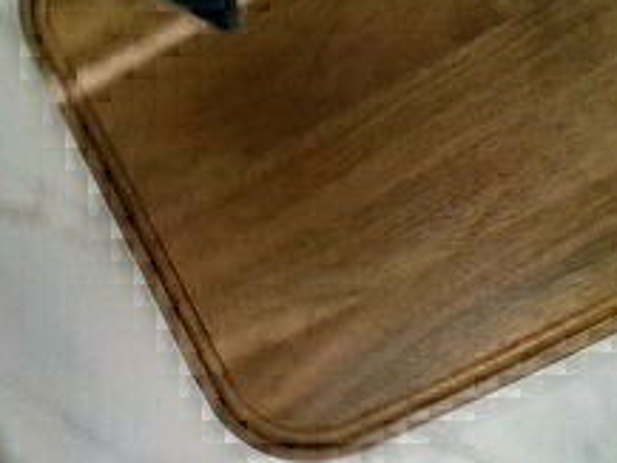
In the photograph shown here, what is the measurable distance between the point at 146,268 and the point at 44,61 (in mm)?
120

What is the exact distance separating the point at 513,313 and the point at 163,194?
0.578ft

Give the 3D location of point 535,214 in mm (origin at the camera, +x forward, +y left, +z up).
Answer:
(413, -105, 8)

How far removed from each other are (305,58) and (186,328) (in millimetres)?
144

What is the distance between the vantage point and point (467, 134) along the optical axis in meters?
0.419

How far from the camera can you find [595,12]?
0.420 meters

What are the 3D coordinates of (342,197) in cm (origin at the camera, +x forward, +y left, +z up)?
(42.0, -1.6, 1.6)

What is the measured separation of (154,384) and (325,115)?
0.517ft

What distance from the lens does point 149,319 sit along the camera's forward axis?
0.436m

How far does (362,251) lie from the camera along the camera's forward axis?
417 mm

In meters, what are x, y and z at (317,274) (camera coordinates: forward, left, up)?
(0.418, -0.004, -0.020)

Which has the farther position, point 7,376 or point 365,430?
point 7,376

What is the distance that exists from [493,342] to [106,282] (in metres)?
0.192

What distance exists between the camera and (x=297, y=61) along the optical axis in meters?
0.429

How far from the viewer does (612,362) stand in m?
0.414

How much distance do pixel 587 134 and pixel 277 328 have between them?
0.558ft

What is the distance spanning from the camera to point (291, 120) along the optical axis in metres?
0.427

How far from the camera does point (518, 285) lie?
0.410 metres

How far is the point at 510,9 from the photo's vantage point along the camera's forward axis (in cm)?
42.3
